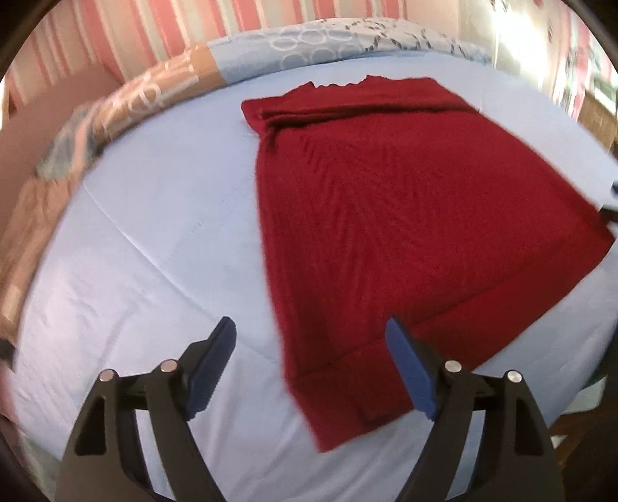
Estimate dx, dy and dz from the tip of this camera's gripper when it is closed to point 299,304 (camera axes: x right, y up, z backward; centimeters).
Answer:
(-0.6, 0.3, -1.6)

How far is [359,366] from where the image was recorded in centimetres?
12.8

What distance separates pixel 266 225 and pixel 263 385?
0.120 metres

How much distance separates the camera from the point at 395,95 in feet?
1.066

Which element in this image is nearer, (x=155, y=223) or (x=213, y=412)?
(x=213, y=412)

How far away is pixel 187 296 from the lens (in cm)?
17.7

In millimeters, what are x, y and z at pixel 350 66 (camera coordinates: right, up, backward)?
(124, 551, -539)

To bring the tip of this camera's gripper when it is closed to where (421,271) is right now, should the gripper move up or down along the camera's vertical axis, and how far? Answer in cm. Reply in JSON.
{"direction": "up", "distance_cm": 2.2}

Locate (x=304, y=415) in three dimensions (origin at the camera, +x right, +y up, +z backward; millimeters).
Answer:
(-3, -96, -116)

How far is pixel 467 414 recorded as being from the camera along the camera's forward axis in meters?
0.045

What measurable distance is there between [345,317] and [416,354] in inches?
2.61

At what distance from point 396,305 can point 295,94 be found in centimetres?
41.7

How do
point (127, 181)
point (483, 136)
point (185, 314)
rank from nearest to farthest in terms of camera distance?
point (185, 314) < point (483, 136) < point (127, 181)

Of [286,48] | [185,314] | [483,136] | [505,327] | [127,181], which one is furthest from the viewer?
[286,48]

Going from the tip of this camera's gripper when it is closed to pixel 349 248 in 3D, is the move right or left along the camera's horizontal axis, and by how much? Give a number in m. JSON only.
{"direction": "right", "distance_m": 0.030}

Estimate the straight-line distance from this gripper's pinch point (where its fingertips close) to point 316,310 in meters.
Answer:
0.016

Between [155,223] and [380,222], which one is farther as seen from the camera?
[155,223]

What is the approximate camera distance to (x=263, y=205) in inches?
7.96

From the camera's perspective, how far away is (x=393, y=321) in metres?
0.105

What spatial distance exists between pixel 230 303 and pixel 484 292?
0.629 ft

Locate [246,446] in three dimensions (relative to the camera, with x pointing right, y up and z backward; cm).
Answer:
(-4.1, -12.7, -11.4)

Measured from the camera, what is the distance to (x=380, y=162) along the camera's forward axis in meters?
0.226

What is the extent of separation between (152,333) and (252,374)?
3.85 inches

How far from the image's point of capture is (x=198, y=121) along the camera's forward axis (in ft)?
1.462

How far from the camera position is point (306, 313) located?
0.144 m

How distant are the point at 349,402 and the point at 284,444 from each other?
0.052m
